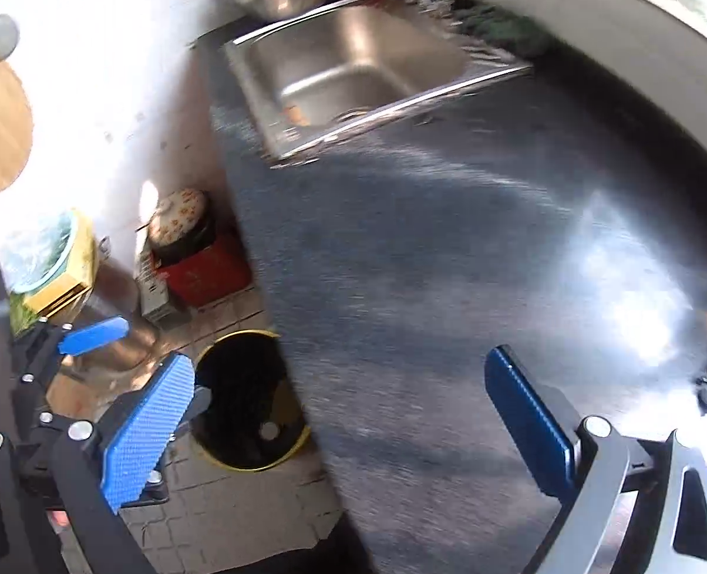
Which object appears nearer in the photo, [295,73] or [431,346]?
[431,346]

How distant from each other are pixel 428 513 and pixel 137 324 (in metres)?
1.234

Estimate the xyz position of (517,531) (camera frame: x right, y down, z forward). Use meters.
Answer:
(0.119, 0.181, 0.197)

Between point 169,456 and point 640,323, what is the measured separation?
1.286 metres

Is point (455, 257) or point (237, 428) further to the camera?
point (237, 428)

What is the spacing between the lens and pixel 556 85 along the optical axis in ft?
1.296

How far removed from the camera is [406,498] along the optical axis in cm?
22.7

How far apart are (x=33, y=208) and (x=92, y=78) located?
1.424 ft

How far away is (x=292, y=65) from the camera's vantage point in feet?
2.315

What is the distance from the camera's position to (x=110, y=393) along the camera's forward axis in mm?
1162

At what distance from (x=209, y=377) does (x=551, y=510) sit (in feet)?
1.964

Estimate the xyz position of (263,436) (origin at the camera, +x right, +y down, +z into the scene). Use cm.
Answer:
(-19.3, 33.2, 72.4)

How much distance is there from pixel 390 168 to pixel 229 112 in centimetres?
29.7

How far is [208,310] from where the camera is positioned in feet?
4.134

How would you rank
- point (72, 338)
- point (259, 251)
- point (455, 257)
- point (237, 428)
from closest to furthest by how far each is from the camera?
point (72, 338)
point (455, 257)
point (259, 251)
point (237, 428)

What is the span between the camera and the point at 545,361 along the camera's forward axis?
0.251 metres

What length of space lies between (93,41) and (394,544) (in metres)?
1.153

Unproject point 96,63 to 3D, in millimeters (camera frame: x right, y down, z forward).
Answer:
(-698, -588, 642)

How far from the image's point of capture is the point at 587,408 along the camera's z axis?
22.6 centimetres

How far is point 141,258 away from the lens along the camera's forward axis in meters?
1.245

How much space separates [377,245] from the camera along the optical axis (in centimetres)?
32.6

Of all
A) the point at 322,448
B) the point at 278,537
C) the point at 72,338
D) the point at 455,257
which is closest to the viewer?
the point at 72,338
